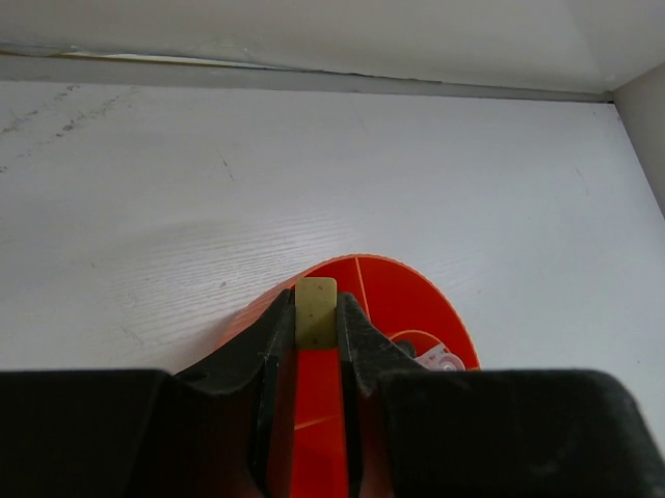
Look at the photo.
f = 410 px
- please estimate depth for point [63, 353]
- 21.3 cm from the camera.
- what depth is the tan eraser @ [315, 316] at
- Close to 12.4 cm.
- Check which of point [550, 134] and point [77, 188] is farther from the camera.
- Point [550, 134] is further.
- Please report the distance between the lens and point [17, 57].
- It's about 24.8 cm away.
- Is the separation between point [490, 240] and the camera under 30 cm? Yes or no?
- No.
